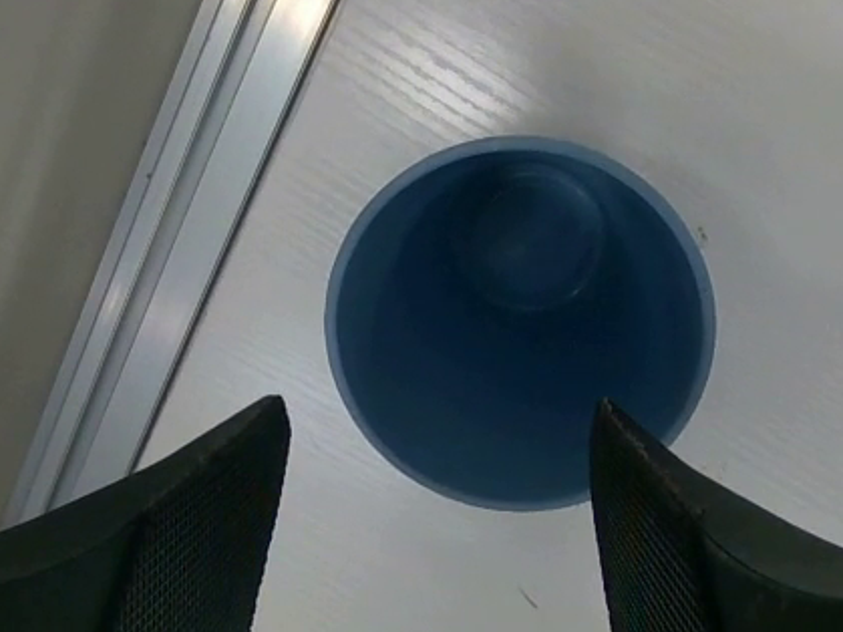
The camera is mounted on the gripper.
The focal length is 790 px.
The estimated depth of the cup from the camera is 0.301 meters.
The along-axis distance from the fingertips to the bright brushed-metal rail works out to 0.180 meters.
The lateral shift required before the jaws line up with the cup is 0.025 meters right.
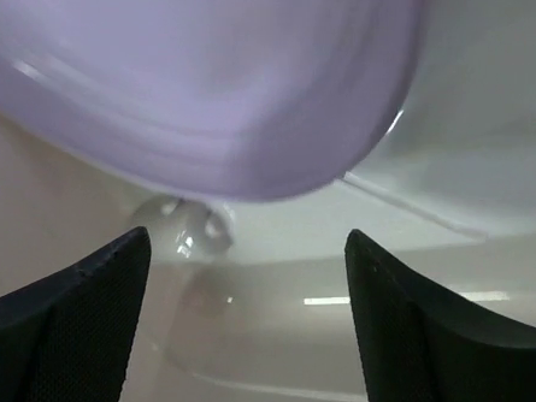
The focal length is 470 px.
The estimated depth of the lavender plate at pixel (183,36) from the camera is 0.151 meters.
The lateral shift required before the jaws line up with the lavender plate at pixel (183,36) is 0.020 meters left.
